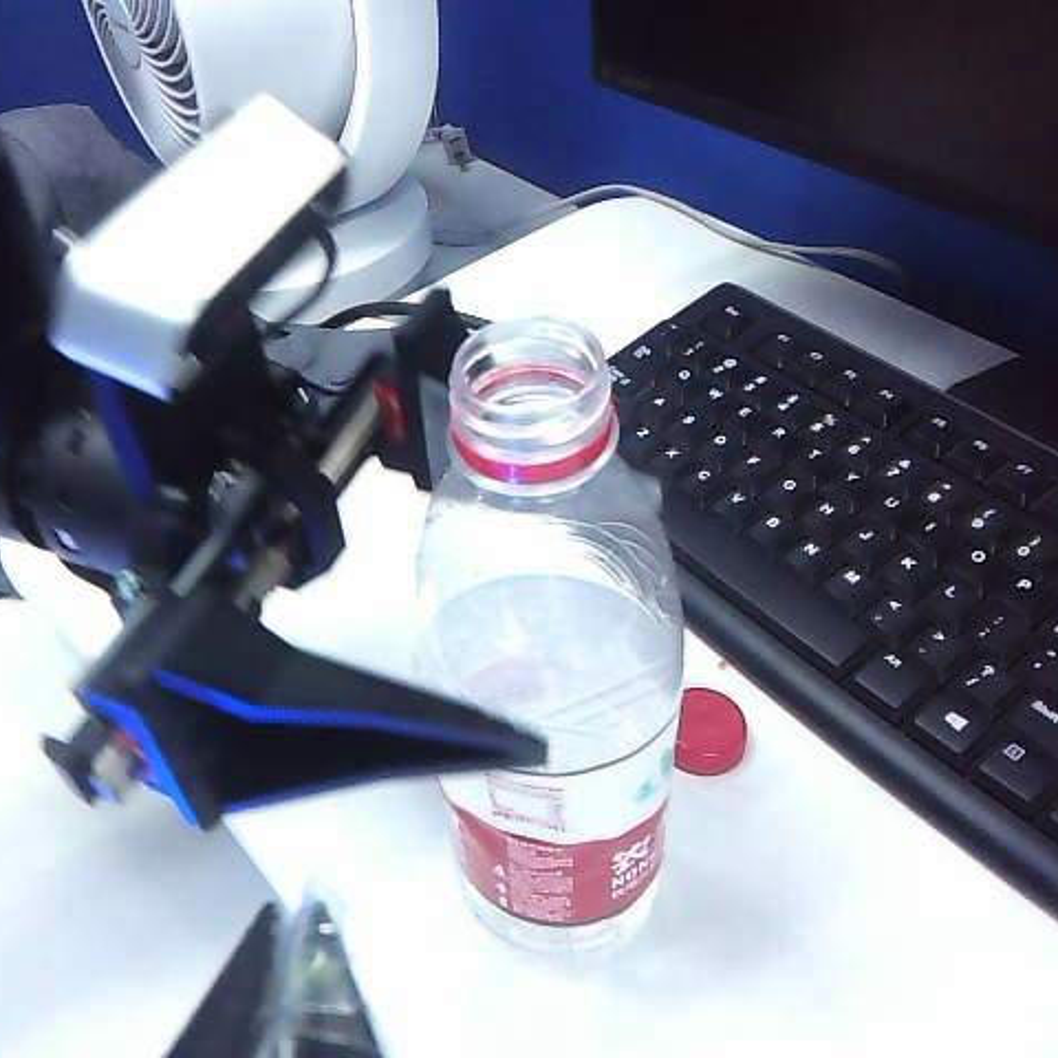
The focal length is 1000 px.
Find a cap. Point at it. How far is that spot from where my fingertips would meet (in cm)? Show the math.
Where the fingertips would meet: at (291, 915), depth ≈ 9.6 cm
Cap: at (710, 732), depth ≈ 36.7 cm
Ahead = object depth - fingertip depth = 36.7 - 9.6 = 27.1 cm
Right of the fingertips ≈ 12.8 cm
Down from the fingertips ≈ 3.9 cm
Straight-line distance = √(ahead² + right² + down²) = √(27.1² + 12.8² + 3.9²) = 30.2 cm
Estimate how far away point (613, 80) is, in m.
0.463
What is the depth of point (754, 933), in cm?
32.4
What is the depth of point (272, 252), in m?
0.197
